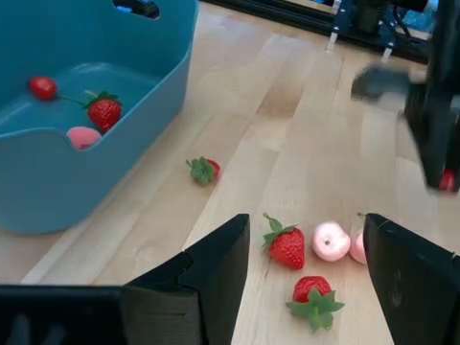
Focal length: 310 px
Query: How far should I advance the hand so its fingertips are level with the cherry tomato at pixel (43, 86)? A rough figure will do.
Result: 25 cm
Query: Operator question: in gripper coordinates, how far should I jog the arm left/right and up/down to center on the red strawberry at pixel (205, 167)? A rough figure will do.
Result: 8 cm left / 4 cm down
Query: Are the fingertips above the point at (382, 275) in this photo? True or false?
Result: True
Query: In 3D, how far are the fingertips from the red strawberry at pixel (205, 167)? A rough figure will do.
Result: 21 cm
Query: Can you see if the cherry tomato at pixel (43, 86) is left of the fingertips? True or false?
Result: True
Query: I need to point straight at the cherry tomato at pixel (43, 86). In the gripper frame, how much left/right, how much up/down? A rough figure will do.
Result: 26 cm left / 3 cm up
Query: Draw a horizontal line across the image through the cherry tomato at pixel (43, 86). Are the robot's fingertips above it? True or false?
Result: False
